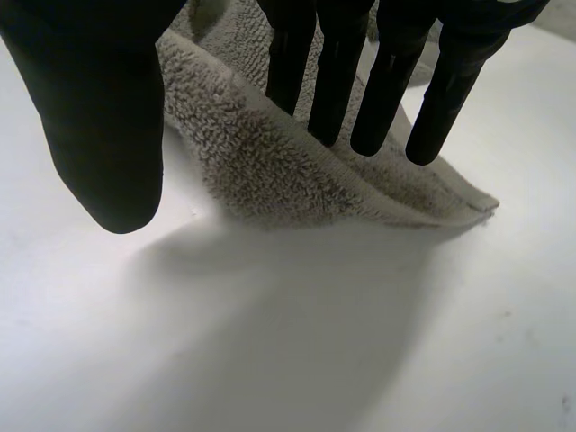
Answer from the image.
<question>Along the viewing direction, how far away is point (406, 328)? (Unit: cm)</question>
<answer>13.7 cm.</answer>
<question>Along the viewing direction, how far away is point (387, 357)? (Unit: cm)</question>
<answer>12.8 cm.</answer>
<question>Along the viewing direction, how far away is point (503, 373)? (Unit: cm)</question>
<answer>13.0 cm.</answer>
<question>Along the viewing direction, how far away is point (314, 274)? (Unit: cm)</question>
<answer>15.1 cm.</answer>
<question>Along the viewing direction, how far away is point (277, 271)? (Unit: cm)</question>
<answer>15.1 cm.</answer>
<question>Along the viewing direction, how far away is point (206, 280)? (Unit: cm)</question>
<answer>14.6 cm.</answer>
